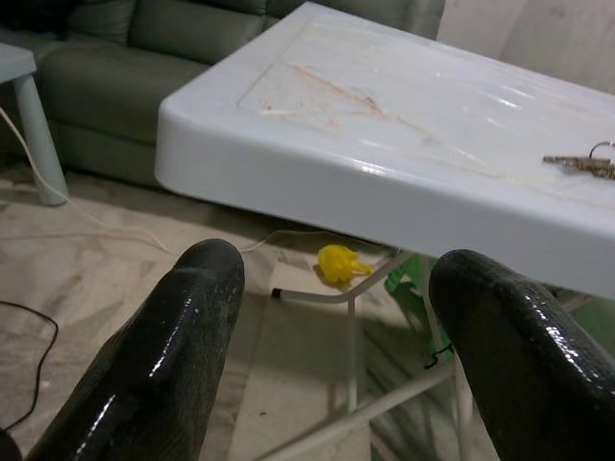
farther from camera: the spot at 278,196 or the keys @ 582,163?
the keys @ 582,163
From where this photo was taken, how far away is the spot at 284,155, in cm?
approx. 19.9 cm
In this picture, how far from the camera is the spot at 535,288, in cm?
approx. 7.3 cm
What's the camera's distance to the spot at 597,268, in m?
approx. 0.220 m
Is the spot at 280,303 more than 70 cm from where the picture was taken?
yep
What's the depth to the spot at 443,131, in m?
approx. 0.278 m
